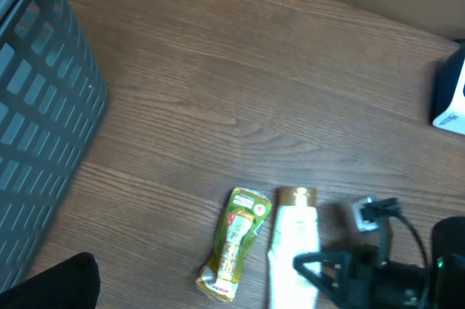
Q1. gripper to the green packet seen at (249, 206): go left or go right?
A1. Looks like left.

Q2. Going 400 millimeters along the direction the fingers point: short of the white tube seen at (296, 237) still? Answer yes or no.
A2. no

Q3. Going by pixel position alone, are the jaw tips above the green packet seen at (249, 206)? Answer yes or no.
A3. No.

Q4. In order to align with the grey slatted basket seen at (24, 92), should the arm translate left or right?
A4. For the grey slatted basket seen at (24, 92), it's left.

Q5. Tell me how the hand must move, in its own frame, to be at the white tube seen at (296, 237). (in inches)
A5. The TCP reaches the white tube seen at (296, 237) after a tool-frame translation of 1.6 inches right, 7.8 inches down and 9.9 inches forward.

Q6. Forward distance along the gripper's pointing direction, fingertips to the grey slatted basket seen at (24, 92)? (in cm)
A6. I'd say 17.8 centimeters.

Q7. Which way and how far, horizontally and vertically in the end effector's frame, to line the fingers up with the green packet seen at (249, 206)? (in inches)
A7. The alignment correction needed for the green packet seen at (249, 206) in the tool frame is 0.7 inches left and 6.3 inches down.

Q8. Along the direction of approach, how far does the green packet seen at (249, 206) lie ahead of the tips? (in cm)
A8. It's 26.3 centimeters.

